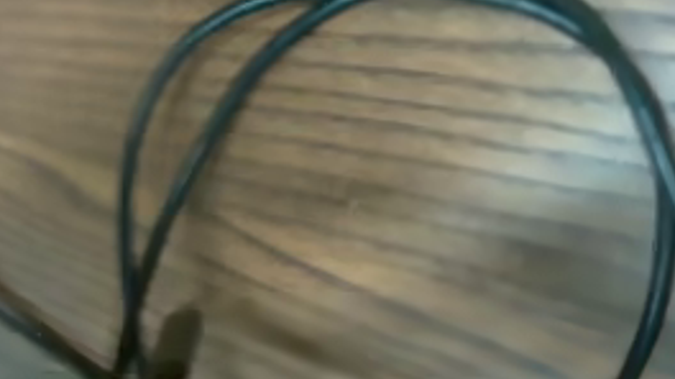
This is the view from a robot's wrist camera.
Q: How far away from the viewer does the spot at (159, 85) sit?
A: about 25.7 centimetres
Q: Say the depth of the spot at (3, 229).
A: about 29.0 centimetres
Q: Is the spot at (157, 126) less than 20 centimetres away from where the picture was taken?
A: nope
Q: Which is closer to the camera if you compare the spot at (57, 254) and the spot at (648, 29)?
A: the spot at (648, 29)
